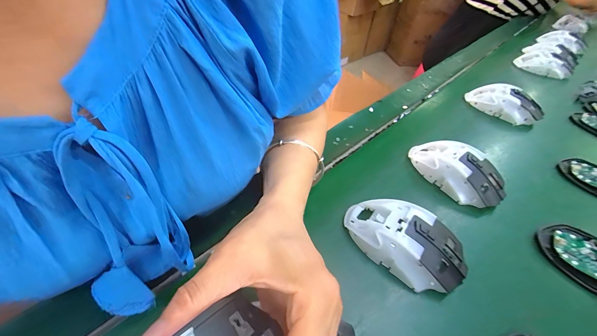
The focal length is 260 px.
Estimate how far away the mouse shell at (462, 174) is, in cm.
32.9
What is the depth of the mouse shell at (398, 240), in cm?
25.4
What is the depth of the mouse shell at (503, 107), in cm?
45.7
